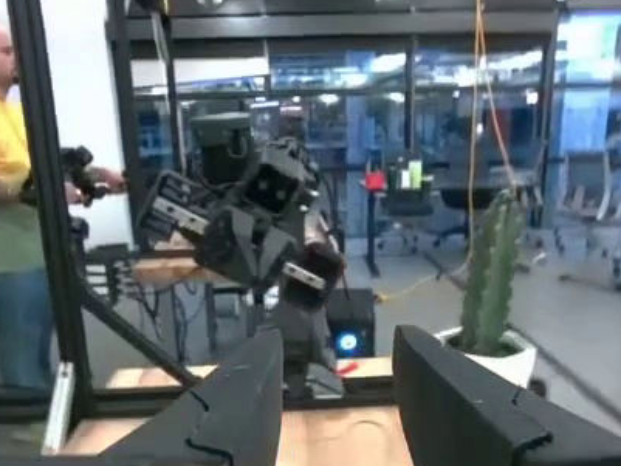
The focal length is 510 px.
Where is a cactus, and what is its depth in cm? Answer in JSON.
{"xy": [497, 233], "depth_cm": 68.6}
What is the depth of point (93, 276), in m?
1.910
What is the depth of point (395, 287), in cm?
408.1
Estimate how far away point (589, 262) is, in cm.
446.6
